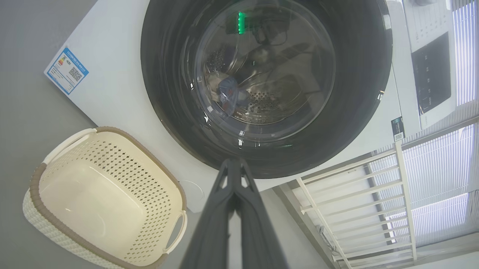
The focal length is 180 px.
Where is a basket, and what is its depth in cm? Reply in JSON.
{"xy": [105, 201], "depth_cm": 43.8}
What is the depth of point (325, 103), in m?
0.384
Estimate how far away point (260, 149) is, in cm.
44.9
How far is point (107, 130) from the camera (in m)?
0.383
